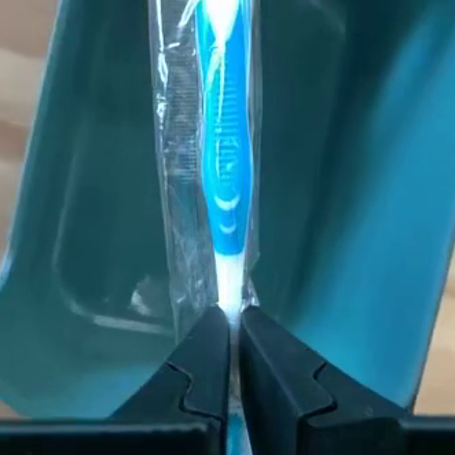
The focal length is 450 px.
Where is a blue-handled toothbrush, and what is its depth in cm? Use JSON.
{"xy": [230, 145], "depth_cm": 10.2}
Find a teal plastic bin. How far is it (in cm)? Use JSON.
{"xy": [380, 65], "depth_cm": 20.0}
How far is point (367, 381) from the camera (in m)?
0.164
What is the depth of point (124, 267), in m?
0.199
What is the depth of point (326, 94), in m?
0.217
